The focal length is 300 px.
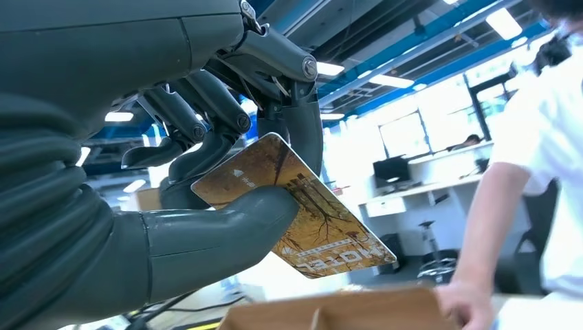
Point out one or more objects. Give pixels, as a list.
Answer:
- room key (303,207)

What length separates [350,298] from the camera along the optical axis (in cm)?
24.4
